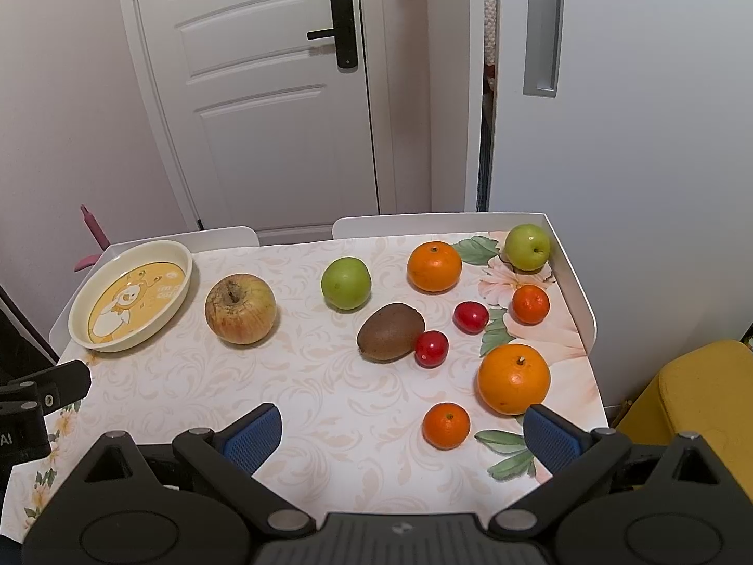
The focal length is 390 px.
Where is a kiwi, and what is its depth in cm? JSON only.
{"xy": [390, 332], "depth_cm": 34.7}
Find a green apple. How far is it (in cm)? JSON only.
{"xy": [346, 283], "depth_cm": 38.1}
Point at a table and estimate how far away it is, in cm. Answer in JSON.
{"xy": [312, 381], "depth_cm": 34.9}
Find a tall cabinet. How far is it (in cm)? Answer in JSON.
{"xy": [654, 152], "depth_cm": 45.6}
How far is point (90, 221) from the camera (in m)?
0.54
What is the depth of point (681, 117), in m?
0.41
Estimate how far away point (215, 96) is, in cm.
107.1
